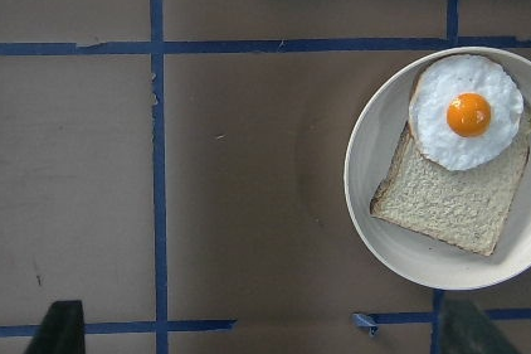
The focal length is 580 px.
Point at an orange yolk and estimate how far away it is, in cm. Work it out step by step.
Location: (468, 110)
Edge pixels: (447, 115), (490, 115)
Apparent size = 490 - 447 = 43 px
Real size ≈ 3.2 cm
Depth = focal length × real size / apparent size = 580 × 3.2 / 43 = 43.2 cm
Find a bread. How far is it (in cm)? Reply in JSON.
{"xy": [457, 207], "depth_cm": 47.5}
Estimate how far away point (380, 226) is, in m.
0.482
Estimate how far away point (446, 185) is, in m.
0.472
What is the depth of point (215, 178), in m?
0.484
